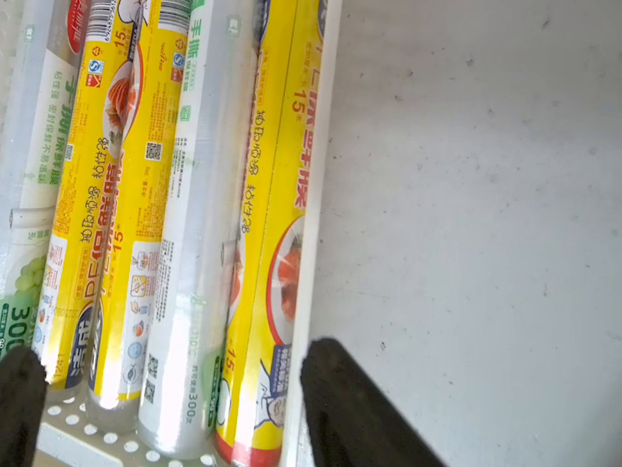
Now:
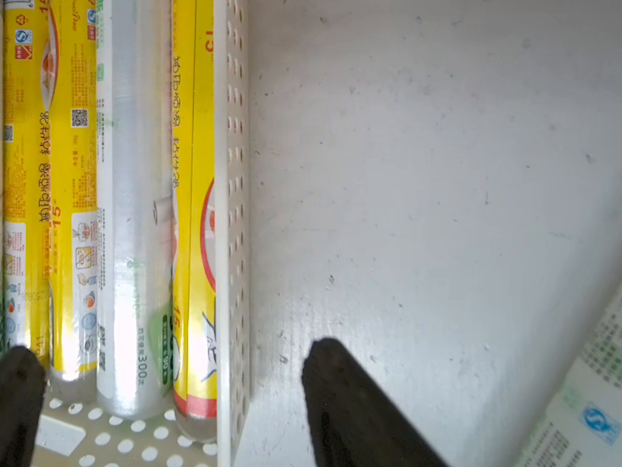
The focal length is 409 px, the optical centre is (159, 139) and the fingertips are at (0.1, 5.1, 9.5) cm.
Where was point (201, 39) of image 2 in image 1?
[289, 98]
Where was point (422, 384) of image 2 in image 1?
[467, 466]
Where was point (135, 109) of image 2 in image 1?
[214, 152]
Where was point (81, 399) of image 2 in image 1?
[117, 429]
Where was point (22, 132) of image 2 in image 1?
[79, 153]
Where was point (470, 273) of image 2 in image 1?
[524, 360]
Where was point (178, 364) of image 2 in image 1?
[226, 408]
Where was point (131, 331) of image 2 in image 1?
[183, 368]
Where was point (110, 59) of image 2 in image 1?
[198, 102]
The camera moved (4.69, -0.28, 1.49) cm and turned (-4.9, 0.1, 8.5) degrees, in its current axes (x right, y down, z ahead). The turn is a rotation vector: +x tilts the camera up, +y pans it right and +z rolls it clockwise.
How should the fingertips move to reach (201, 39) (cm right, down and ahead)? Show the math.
Match in image 1: (289, 98)
Lens distortion: small
Without the rotation = (289, 98) rotated by (4.9, -0.1, -8.5) degrees = (280, 43)
Disparity in x = 280 - 201 = 79 px
Pixels from centre = 280 - 159 = 121 px
Depth = (focal length × move right - pixels from centre × move ahead) / disparity = (409 × 4.69 - 121 × 1.49) / 79 = (1918.21 - 180.29) / 79 = 1737.92 / 79 = 22.0 cm
Right of the camera ≈ 2.2 cm
Down from the camera ≈ -5.0 cm
From the fingertips = (right, down, depth) - fingertips = (2.2, -5.0, 22.0) - (0.1, 5.1, 9.5) = (2.1, -10.1, 12.5) cm
If I closed now, would that point be between the fingertips? no
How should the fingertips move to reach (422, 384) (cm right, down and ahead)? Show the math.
Match in image 1: (467, 466)
Lens distortion: small
Without the rotation = (467, 466) rotated by (4.9, -0.1, -8.5) degrees = (488, 367)
Disparity in x = 488 - 422 = 66 px
Pixels from centre = 488 - 159 = 329 px
Depth = (focal length × move right - pixels from centre × move ahead) / disparity = (409 × 4.69 - 329 × 1.49) / 66 = (1918.21 - 490.21) / 66 = 1428 / 66 = 21.6 cm
Right of the camera ≈ 13.8 cm
Down from the camera ≈ 12.1 cm
From the fingertips = (right, down, depth) - fingertips = (13.8, 12.1, 21.6) - (0.1, 5.1, 9.5) = (13.7, 7.0, 12.1) cm
If I closed now, would that point be between the fingertips? no
